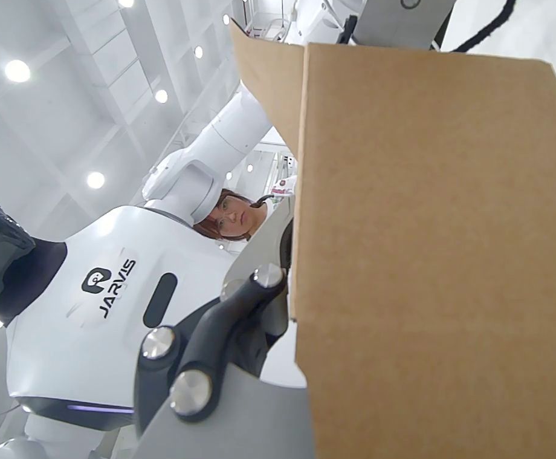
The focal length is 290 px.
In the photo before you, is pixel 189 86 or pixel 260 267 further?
pixel 189 86

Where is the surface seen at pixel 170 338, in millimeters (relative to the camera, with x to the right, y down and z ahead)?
(-27, 27, 77)

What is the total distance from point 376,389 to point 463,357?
0.060 ft

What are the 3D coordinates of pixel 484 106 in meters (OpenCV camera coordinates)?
(0.059, -0.035, 0.071)

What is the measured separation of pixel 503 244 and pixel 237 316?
0.216ft

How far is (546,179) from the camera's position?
0.064m

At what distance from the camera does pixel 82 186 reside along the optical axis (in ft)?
14.438

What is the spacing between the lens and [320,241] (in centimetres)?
6.1

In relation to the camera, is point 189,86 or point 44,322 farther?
point 189,86

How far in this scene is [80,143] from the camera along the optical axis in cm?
437.1

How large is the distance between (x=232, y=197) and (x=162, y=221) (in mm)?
561

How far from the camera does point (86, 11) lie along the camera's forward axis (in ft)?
12.385

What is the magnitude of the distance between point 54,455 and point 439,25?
548 mm

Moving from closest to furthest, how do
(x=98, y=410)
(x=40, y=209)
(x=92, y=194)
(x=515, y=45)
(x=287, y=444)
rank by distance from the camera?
(x=287, y=444)
(x=515, y=45)
(x=98, y=410)
(x=40, y=209)
(x=92, y=194)

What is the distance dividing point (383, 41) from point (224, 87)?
7.027 meters

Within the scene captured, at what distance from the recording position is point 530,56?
0.230 m

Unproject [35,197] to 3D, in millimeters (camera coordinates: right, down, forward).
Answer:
(-3252, -428, 4011)

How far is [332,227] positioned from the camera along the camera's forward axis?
6.2 centimetres

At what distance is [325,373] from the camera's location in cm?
5.4

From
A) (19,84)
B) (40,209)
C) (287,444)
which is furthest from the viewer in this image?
(40,209)

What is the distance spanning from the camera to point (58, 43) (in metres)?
3.756

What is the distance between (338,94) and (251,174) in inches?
240.10
